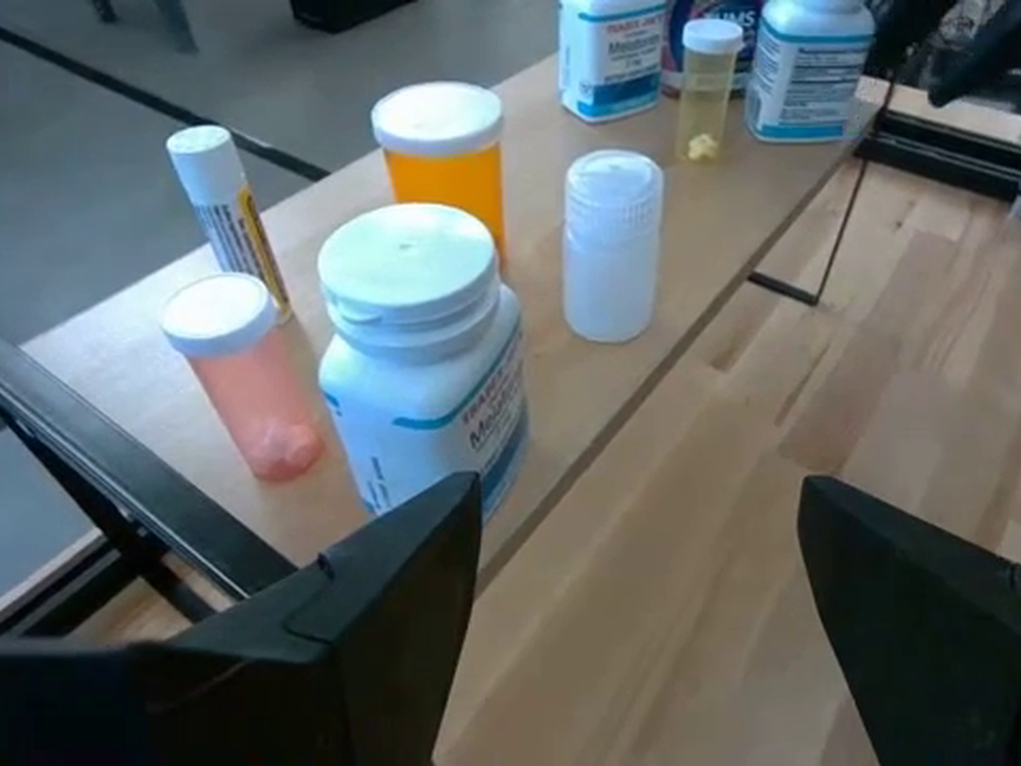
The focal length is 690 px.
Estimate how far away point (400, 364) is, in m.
0.153
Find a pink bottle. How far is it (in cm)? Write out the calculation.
Position in the image: (220, 311)
Edge pixels: (212, 400), (285, 353)
Span in the image = √((285 − 212)² + (400 − 353)²) = 87 px
Actual span ≈ 2.3 cm
Distance from the camera = focal length × actual span ÷ span in the image = 690 × 2.3 ÷ 87 = 18.2 cm
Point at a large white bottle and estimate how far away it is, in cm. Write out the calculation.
Position in the image: (815, 32)
Edge pixels: (755, 59), (858, 79)
Span in the image = √((858 − 755)² + (79 − 59)²) = 105 px
Actual span ≈ 5.1 cm
Distance from the camera = focal length × actual span ÷ span in the image = 690 × 5.1 ÷ 105 = 33.5 cm
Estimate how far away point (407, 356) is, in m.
0.151
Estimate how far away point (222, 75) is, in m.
2.696
